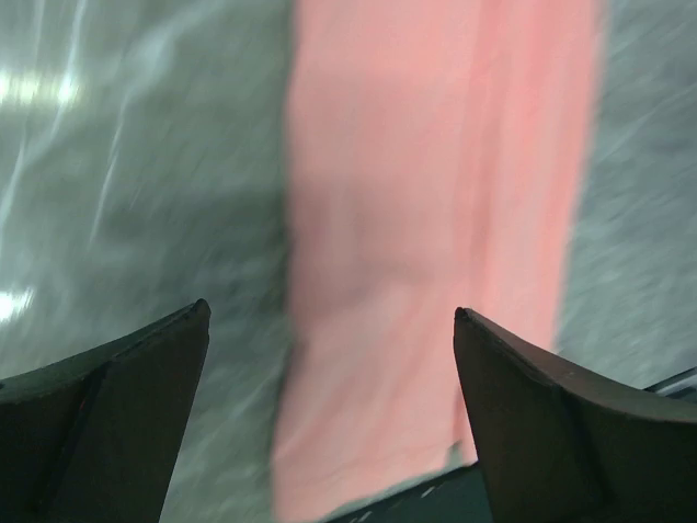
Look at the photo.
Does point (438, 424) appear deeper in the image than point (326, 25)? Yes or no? yes
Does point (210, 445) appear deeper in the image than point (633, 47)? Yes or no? no
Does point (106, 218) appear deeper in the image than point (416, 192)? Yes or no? no
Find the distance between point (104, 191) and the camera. ~17.4 cm
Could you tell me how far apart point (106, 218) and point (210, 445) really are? ~12.5 cm
